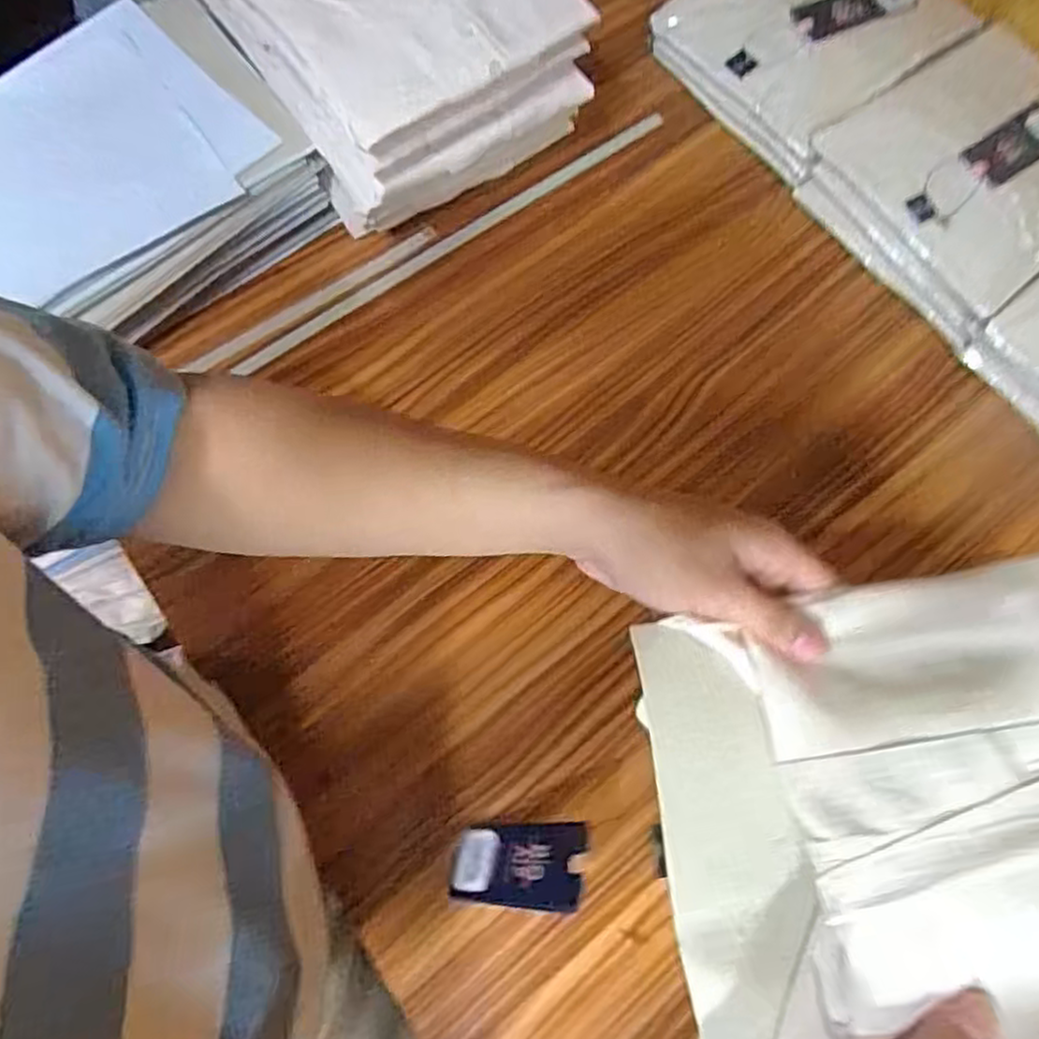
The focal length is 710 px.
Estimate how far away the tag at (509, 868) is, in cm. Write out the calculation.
Opposite edges: (447, 879), (583, 879)
True size ≈ 8.4 cm
Apparent size = 583 − 447 = 136 px
Depth = focal length × true size / apparent size = 710 × 8.4 / 136 = 43.9 cm
